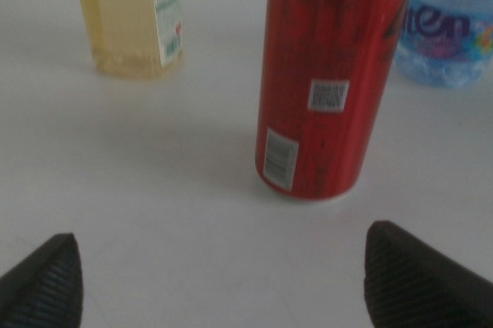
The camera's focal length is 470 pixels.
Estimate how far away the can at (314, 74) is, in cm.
20.1
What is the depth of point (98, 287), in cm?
20.8
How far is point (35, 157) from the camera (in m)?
0.277
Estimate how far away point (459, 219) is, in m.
0.238
